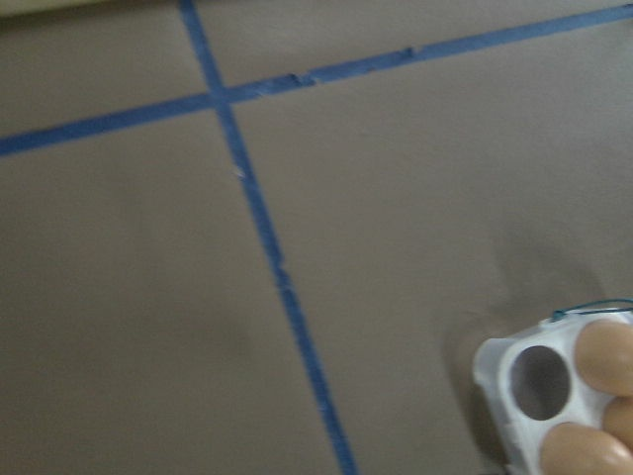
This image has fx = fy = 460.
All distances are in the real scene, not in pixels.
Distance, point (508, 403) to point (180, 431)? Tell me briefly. About 18.6 cm.
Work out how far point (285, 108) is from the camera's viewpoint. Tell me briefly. The camera is 28.7 cm from point (285, 108).
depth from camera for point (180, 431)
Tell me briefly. 25.6 cm.
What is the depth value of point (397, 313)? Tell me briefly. I'd estimate 28.7 cm.
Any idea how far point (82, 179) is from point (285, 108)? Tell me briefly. I'd say 12.6 cm.
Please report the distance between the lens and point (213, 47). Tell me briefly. 28.2 cm from the camera.
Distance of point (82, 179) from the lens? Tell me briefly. Point (82, 179) sits about 26.0 cm away.
